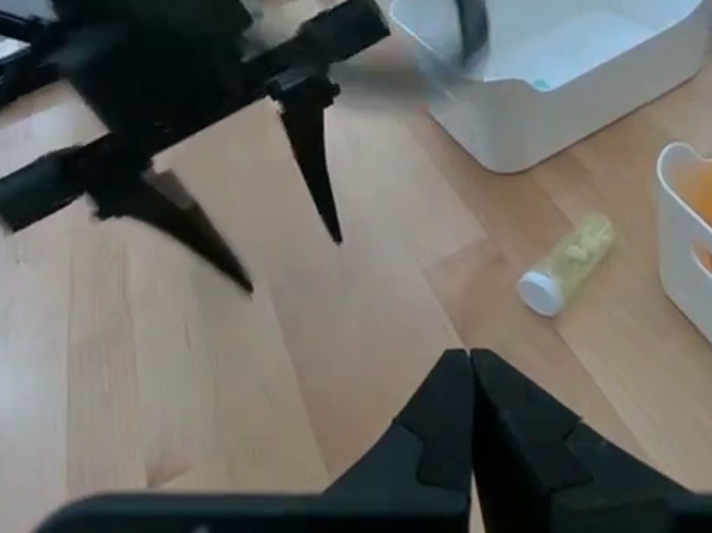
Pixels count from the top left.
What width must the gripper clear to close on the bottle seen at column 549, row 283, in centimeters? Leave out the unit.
2.2
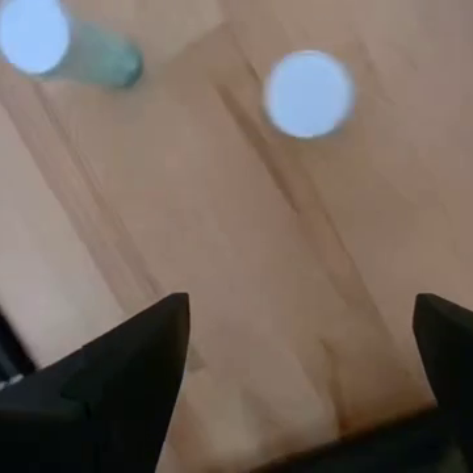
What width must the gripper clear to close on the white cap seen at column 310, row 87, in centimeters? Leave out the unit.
2.7
